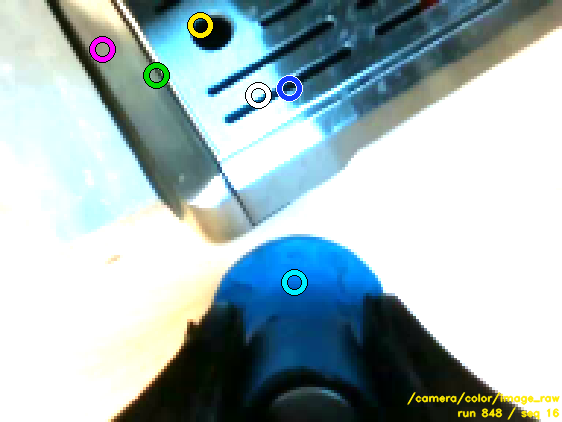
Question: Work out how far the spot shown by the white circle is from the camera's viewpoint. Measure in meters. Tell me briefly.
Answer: 0.239 m.

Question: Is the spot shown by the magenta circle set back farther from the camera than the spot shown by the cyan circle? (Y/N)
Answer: Y

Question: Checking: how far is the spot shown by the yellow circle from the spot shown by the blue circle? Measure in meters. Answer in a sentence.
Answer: It comes to 0.052 m.

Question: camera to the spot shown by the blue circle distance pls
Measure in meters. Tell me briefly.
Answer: Maybe 0.241 m.

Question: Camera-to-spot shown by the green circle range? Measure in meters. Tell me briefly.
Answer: Depth: 0.244 m.

